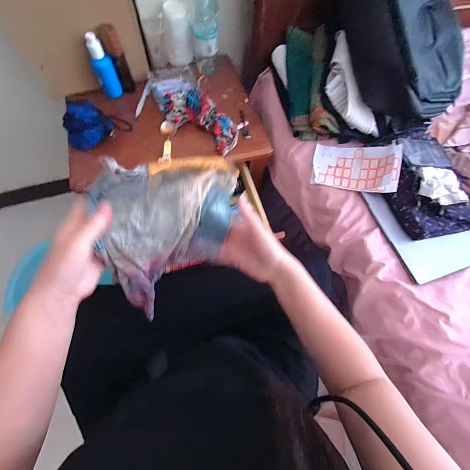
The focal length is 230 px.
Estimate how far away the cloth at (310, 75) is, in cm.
60.1
